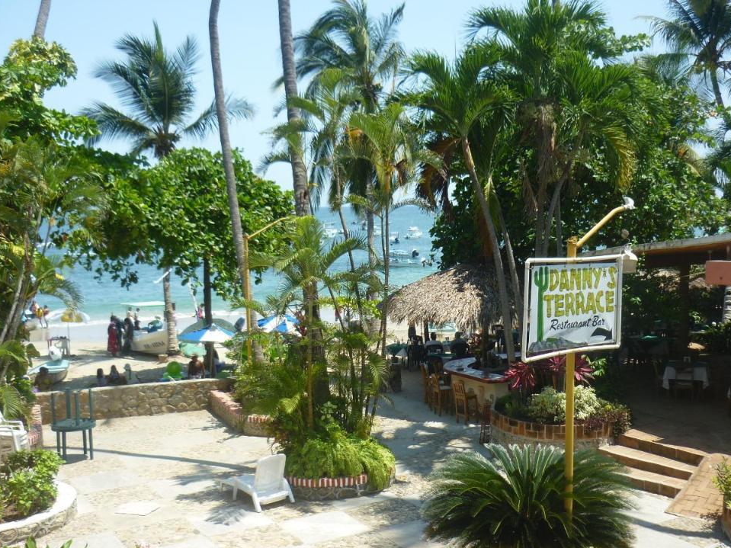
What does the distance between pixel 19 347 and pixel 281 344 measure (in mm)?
4331

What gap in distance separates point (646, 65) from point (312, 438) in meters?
22.2

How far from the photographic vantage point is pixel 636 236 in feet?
61.1

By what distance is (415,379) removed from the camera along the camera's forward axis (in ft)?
66.9

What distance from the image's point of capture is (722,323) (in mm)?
21383

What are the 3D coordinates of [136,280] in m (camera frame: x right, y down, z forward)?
(-6.38, 0.19, 21.80)

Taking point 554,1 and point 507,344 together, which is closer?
point 507,344

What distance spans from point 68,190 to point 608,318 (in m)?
7.77

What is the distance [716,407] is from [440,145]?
7.51 metres

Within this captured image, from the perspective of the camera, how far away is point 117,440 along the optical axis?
49.6 feet

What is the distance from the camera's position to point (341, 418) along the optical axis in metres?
12.5

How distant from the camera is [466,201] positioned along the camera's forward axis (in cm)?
1945

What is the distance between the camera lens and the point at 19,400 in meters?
10.2

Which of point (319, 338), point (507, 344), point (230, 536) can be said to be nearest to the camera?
point (230, 536)

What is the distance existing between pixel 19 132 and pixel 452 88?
8.14 m

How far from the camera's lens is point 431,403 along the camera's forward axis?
1689cm

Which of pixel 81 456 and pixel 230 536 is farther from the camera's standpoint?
pixel 81 456

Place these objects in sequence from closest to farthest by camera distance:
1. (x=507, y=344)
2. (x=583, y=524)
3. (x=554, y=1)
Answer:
1. (x=583, y=524)
2. (x=507, y=344)
3. (x=554, y=1)

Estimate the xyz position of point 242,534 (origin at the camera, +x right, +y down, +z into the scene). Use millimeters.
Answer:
(-1579, 3343, 9901)

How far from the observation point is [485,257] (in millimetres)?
18018

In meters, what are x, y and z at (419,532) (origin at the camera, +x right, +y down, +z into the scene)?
(0.70, 3.32, 9.82)

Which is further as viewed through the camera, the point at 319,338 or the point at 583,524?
the point at 319,338

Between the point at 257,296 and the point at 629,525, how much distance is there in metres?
65.4
